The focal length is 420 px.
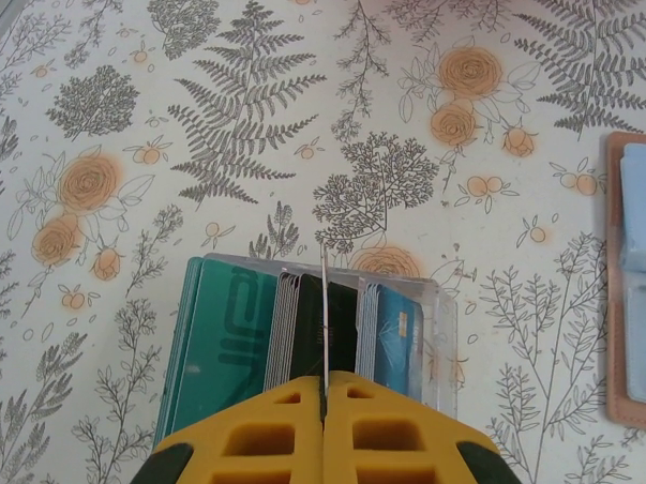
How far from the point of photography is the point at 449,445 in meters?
0.062

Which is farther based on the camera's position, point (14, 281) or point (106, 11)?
point (106, 11)

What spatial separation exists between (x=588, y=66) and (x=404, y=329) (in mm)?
210

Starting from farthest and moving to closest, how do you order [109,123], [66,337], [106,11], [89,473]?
[106,11]
[109,123]
[66,337]
[89,473]

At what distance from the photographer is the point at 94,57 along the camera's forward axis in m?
0.294

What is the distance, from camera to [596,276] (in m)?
0.226

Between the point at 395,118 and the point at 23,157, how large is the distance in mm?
245

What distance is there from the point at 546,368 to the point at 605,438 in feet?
0.128

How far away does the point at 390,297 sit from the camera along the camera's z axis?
0.607 ft

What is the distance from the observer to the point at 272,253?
0.241 metres

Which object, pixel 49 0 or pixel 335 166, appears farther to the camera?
pixel 49 0

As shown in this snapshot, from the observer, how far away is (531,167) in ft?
0.810

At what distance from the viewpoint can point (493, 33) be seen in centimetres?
27.7

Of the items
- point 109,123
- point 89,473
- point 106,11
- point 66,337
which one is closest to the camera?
point 89,473

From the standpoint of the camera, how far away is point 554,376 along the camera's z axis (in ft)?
0.697

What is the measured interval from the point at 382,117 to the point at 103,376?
0.221 meters

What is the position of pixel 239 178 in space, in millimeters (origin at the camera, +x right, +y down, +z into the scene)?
(-51, -39, 257)

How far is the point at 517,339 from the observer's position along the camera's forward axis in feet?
0.718

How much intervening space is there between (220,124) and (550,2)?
0.234 m

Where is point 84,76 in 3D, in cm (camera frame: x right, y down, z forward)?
(-16.7, -11.6, 28.9)

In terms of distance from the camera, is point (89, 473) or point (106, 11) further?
point (106, 11)

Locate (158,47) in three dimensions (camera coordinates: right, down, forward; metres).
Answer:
(-0.116, -0.137, 0.292)

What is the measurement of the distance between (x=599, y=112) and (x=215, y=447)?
28.6 cm
